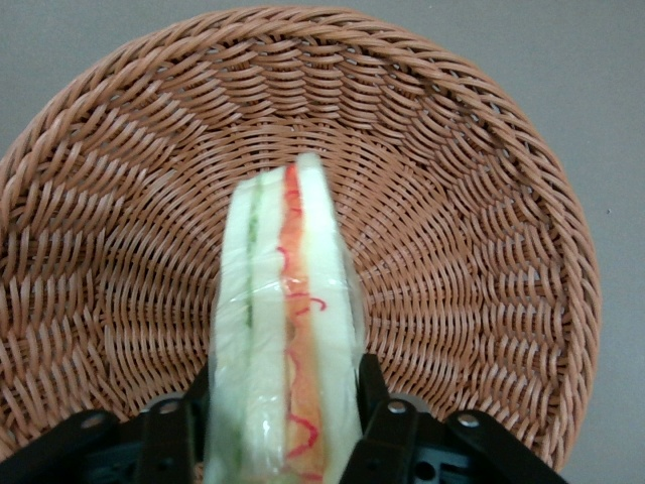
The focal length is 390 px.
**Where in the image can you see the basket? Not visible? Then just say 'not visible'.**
column 454, row 202

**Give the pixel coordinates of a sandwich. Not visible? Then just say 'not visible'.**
column 287, row 323

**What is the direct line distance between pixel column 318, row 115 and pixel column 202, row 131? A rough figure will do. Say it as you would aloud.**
Six centimetres

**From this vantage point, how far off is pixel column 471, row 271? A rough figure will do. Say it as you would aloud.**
Twenty-two centimetres

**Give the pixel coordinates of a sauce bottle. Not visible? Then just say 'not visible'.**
not visible

